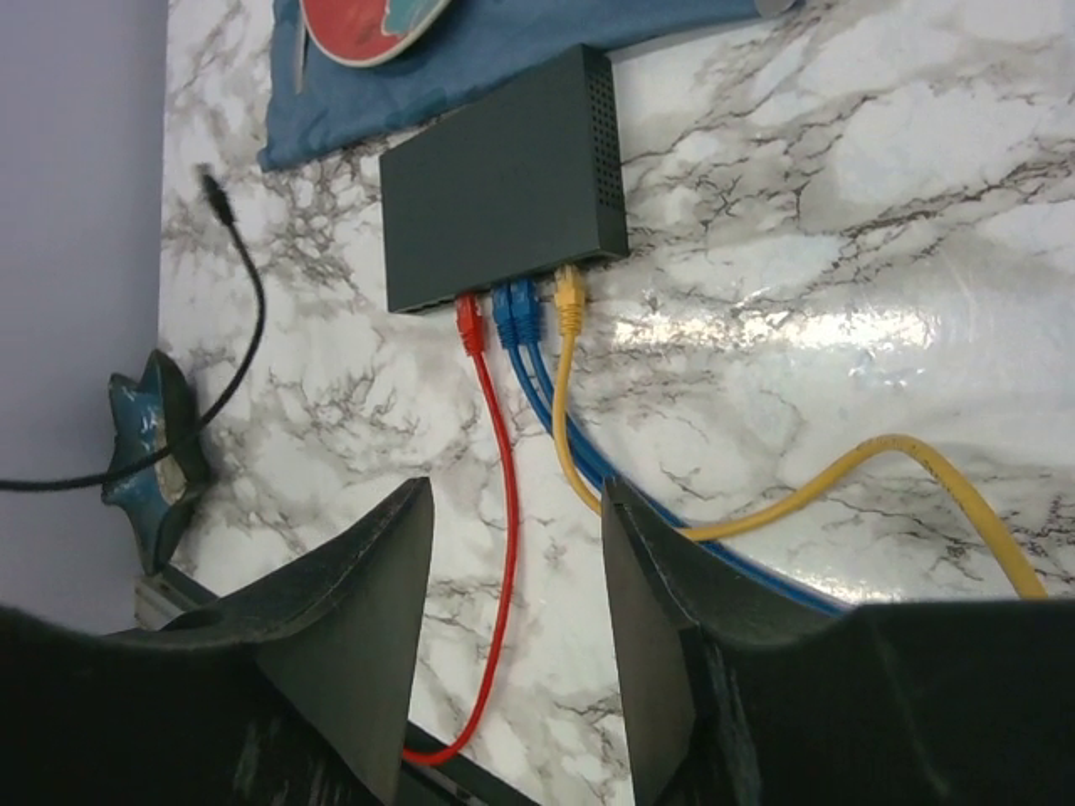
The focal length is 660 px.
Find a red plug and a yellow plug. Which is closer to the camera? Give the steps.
Red plug: at (467, 314), depth ≈ 36.8 cm
Yellow plug: at (568, 298), depth ≈ 32.0 cm
Depths: 32.0 < 36.8
Closer: yellow plug
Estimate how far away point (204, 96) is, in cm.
62.4
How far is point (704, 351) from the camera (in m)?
0.294
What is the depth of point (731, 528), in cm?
28.1
